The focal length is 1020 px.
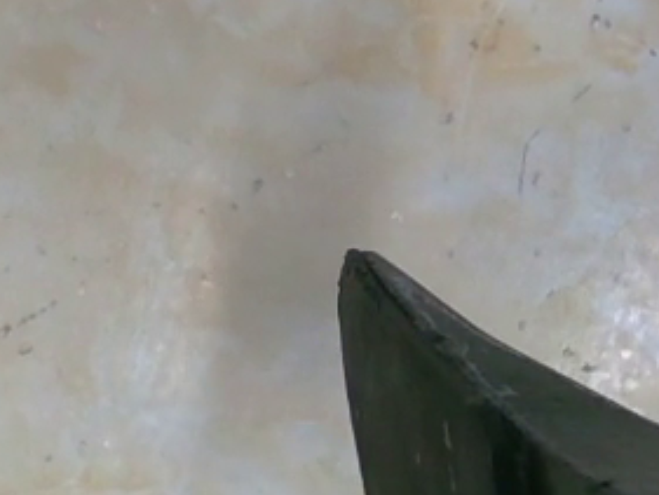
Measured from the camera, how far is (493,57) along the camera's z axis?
0.260 metres

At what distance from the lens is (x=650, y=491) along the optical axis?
0.074 metres

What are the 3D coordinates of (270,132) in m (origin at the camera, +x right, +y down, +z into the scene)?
(-0.016, -0.030, 0.265)

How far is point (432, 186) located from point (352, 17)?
4.8 centimetres

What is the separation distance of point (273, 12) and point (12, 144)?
80 millimetres

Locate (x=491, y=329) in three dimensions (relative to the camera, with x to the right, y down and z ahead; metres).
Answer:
(0.039, 0.020, 0.265)

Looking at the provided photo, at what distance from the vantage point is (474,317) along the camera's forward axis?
0.869 ft

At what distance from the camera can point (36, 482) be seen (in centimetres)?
27.5

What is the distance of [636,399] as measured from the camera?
264 mm

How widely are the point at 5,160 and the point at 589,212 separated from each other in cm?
15.2

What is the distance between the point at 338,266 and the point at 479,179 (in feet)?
0.136

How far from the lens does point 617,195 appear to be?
261mm

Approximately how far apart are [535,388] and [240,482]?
0.598ft

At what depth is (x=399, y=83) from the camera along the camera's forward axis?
262 millimetres

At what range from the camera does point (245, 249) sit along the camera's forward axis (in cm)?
26.7

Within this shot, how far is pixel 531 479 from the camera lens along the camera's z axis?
0.263 feet

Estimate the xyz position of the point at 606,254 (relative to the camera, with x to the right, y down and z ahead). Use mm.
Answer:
(66, 1, 262)

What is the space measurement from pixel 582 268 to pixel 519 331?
2.2cm
